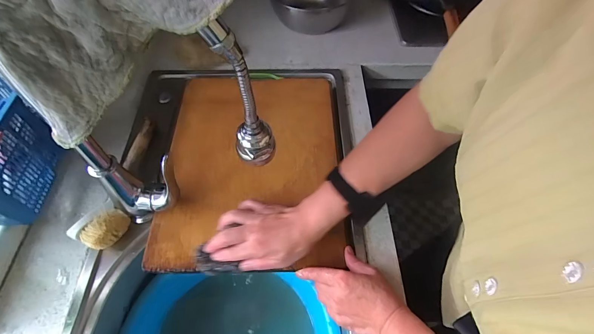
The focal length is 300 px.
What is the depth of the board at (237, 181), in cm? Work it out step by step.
Edges: (147, 238), (346, 238)
Real span across the line of sight ≈ 35.4 cm
Apparent span = 346 - 147 = 199 px
Distance from the camera = focal length · real span / apparent span = 300 · 35.4 / 199 = 53.4 cm
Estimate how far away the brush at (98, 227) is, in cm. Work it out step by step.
Edges: (82, 244), (121, 210)
Real span across the line of sight ≈ 7.7 cm
Apparent span = √((121 - 82)² + (244 - 210)²) = 52 px
Distance from the camera = focal length · real span / apparent span = 300 · 7.7 / 52 = 44.4 cm
